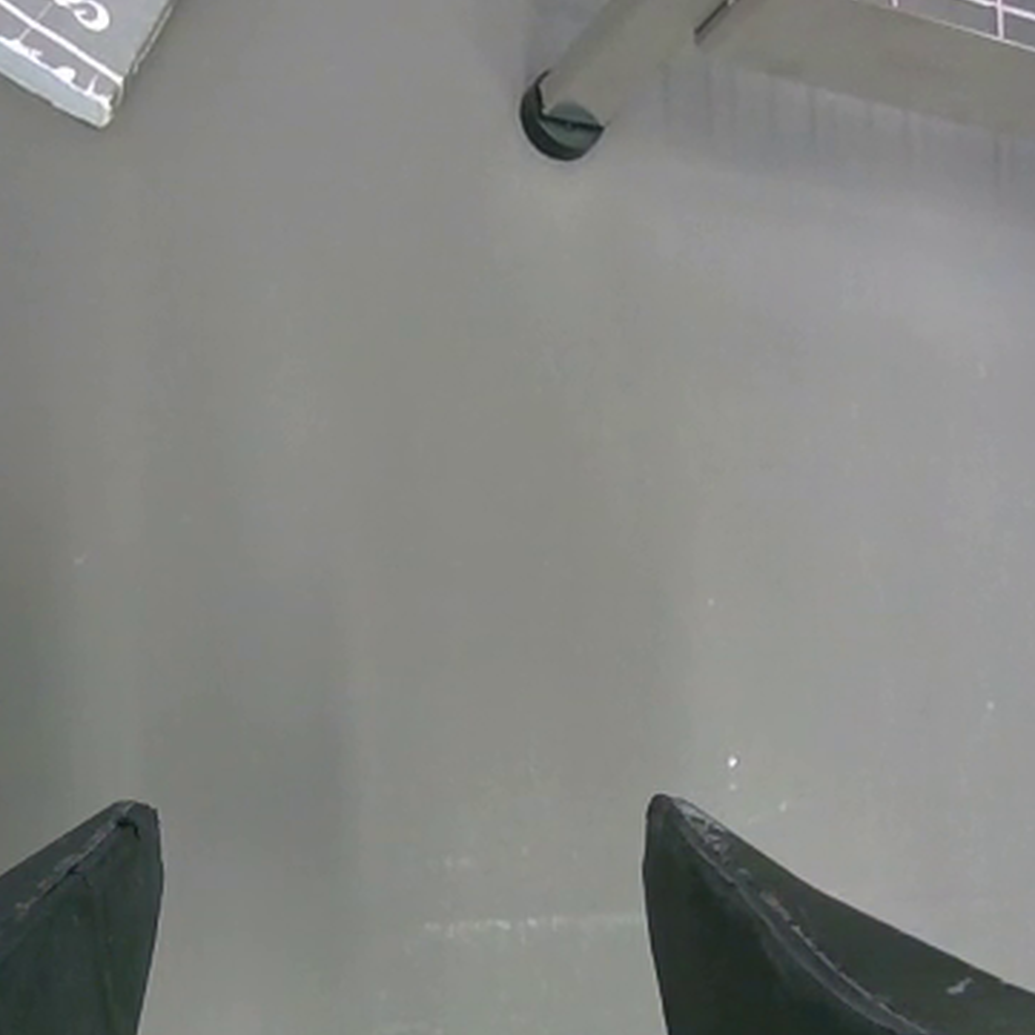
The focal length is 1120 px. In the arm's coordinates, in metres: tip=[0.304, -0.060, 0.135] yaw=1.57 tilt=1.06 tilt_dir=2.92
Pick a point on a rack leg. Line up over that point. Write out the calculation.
Rack leg: at (626, 44)
Going straight down, the gripper lands at: (215, 839)
Error right in the picture ~ 0.088 m
Error up in the picture ~ 0.193 m
Picture right, in the arm's axes = (cos(yaw), sin(yaw)) = (cos(1.57), sin(1.57)) = (0.001, 1.000)
Picture up, in the arm's axes = (-sin(yaw), cos(yaw)) = (-1.000, 0.001)
Move = error right * picture right + error up * picture up = 0.088 * (0.001, 1.000) + 0.193 * (-1.000, 0.001) = (-0.193, 0.088) m
New position = tip + move = (0.304, -0.060) + (-0.193, 0.088) = (0.111, 0.028) m
Distance to move = sqrt((-0.193)**2 + 0.088**2) = 0.212 m
Lined up before moving (within 0.02 m)? 0.212 >= 0.02, so no
